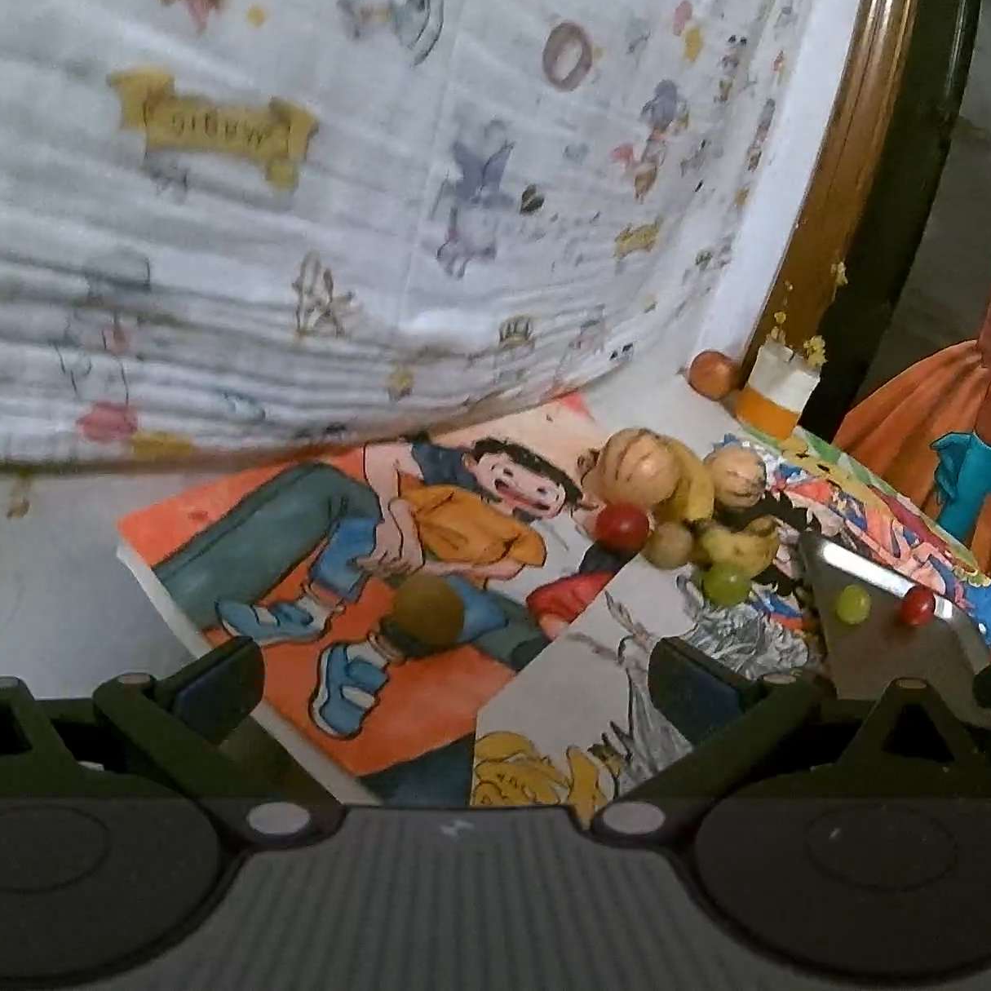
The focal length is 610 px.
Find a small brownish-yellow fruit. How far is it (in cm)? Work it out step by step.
Pixel: (670, 547)
Edge pixels: (659, 568), (682, 524)
Span in pixels = sqrt((682 - 659)^2 + (568 - 524)^2) = 50 px
Actual span: about 2.8 cm
Depth = focal length * actual span / span in pixels = 610 * 2.8 / 50 = 34.2 cm
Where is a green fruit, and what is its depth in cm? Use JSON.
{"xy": [724, 584], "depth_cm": 30.6}
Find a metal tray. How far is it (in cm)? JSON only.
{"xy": [946, 653], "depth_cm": 33.6}
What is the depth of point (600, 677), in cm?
23.5
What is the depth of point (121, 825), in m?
0.053
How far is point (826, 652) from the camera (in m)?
0.300
